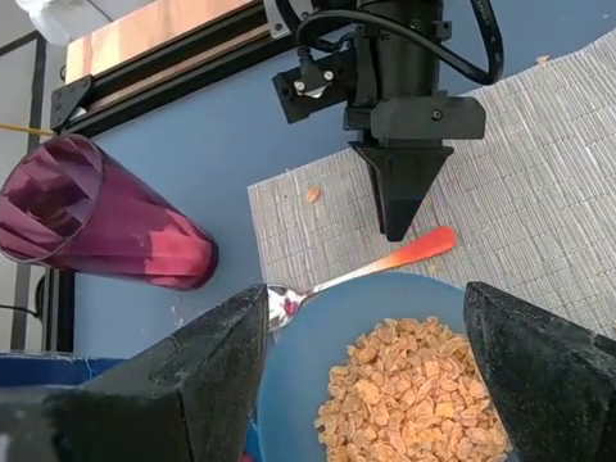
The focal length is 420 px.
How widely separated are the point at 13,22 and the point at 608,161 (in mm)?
2993

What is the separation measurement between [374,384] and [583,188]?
0.222 m

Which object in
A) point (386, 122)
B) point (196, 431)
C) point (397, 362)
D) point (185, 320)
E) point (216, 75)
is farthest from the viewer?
point (216, 75)

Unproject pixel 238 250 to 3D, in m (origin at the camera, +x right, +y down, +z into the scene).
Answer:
(-0.067, 0.019, 0.404)

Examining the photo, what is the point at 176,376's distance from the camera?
6.3 cm

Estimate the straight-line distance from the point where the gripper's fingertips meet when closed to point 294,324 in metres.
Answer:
0.186

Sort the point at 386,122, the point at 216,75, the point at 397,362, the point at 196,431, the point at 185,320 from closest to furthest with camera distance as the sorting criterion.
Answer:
the point at 196,431 < the point at 386,122 < the point at 397,362 < the point at 185,320 < the point at 216,75

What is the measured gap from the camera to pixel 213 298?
397 mm

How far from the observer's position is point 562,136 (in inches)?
13.00

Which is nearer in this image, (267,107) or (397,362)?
(397,362)

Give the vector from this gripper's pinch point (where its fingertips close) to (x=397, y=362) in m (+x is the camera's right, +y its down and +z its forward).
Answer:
(0.046, 0.072, 0.179)

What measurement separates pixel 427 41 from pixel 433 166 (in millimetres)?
80

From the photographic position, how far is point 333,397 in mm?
311

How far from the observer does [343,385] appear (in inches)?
12.22

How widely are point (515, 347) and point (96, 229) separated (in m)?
0.262

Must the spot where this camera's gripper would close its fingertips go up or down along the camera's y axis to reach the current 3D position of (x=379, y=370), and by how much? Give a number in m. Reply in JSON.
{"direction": "down", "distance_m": 0.079}

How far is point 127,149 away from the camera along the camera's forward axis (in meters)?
0.504

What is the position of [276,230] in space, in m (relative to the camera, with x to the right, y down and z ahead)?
(-0.029, -0.001, 0.396)

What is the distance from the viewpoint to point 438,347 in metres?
0.283

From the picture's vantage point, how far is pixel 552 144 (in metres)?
0.331

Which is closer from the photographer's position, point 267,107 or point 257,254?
point 257,254

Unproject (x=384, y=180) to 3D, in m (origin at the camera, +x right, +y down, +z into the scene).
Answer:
(0.052, -0.034, 0.280)

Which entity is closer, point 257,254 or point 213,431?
point 213,431

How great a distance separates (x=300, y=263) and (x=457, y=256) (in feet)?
0.444

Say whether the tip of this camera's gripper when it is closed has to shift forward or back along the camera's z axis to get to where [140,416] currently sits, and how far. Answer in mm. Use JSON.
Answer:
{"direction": "back", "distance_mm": 57}

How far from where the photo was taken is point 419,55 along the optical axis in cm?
24.5

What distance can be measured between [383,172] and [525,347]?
8.29 inches
